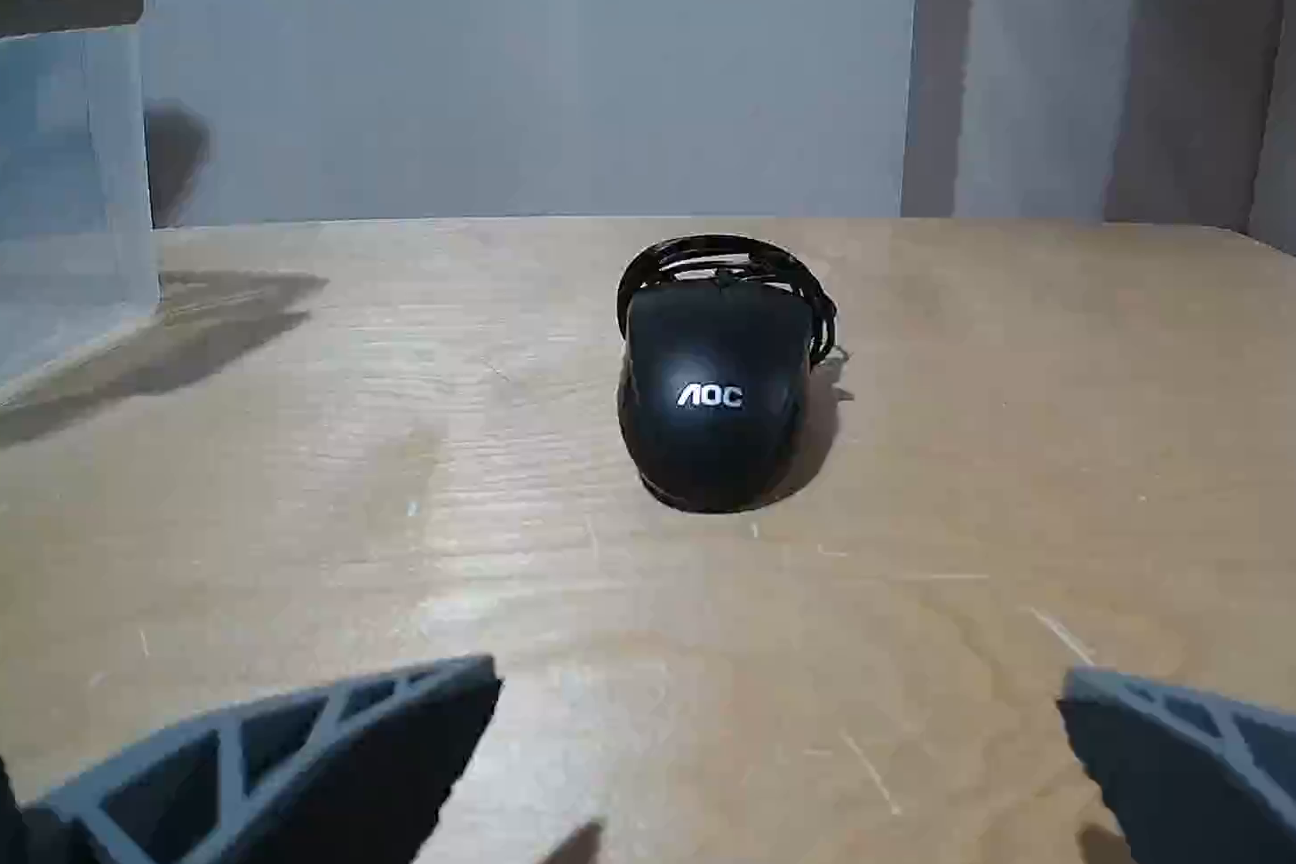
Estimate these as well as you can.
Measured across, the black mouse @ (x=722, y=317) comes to 53 mm.
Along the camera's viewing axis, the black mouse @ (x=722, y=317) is 254 mm out.
